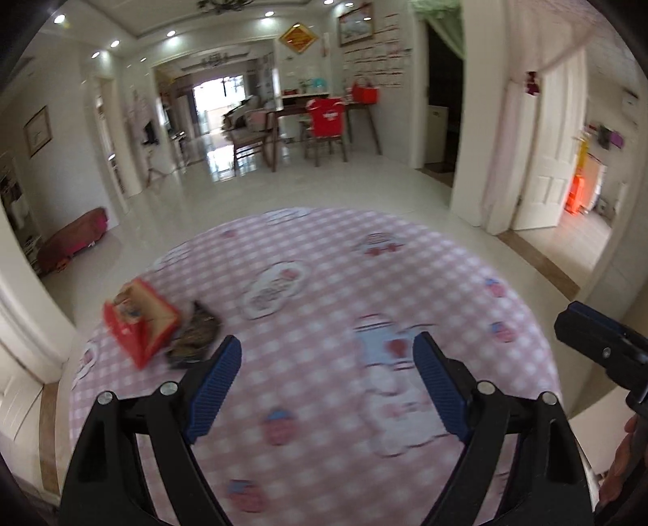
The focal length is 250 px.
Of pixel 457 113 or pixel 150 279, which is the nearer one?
pixel 150 279

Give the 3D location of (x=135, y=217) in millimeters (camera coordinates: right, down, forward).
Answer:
(-2160, -604, 2175)

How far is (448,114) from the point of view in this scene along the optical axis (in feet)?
7.260

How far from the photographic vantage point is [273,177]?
7.940 ft

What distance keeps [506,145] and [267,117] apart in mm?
2435

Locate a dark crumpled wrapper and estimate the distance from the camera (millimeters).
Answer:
(194, 336), 211 millimeters

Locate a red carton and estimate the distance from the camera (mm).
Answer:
[139, 323], 184 mm

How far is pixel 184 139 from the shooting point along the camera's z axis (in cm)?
361.9

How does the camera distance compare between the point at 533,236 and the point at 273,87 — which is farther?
the point at 273,87

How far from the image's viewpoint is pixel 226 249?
0.316 metres

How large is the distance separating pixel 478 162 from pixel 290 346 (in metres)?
1.716

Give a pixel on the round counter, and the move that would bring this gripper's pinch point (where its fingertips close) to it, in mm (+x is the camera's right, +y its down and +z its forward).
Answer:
(465,291), offset (153, -12, 111)

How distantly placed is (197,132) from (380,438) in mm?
5334

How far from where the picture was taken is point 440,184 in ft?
7.018

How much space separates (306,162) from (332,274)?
278.1 centimetres

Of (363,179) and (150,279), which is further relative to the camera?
(363,179)

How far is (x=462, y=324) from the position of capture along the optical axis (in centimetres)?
21.1

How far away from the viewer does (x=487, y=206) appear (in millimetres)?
1412

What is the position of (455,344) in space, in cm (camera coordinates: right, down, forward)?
(11.7, 6.7, 19.6)

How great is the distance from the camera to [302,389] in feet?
0.571
